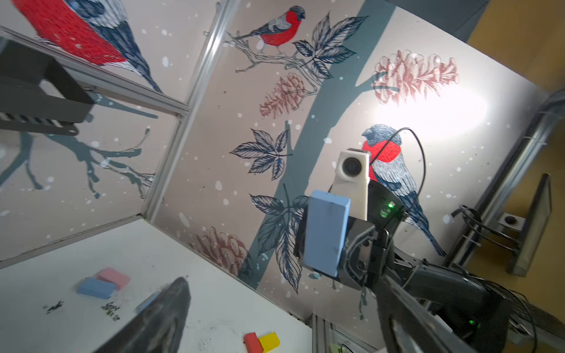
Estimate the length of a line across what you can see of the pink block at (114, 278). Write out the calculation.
Physical size ≈ 6.8 cm
Opposite edges: (100, 271), (127, 284)
Size in the image = √((127 − 100)² + (284 − 271)²) = 30 px
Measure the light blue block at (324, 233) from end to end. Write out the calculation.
Physical size ≈ 6.2 cm
Opposite edges: (319, 271), (330, 193)
Size in the image = √((330 − 319)² + (271 − 193)²) = 79 px
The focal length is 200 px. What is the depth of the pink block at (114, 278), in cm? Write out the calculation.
Distance from the camera = focal length × physical size ÷ size in the image = 200 × 6.8 ÷ 30 = 45.3 cm
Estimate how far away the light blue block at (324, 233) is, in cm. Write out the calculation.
Distance from the camera = focal length × physical size ÷ size in the image = 200 × 6.2 ÷ 79 = 15.7 cm
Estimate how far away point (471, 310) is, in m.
0.337
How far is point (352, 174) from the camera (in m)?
0.232
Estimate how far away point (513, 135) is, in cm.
58.4
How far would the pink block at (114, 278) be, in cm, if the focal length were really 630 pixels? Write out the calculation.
Distance from the camera = focal length × physical size ÷ size in the image = 630 × 6.8 ÷ 30 = 142.8 cm
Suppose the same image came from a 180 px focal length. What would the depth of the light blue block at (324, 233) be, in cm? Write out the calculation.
Distance from the camera = focal length × physical size ÷ size in the image = 180 × 6.2 ÷ 79 = 14.1 cm
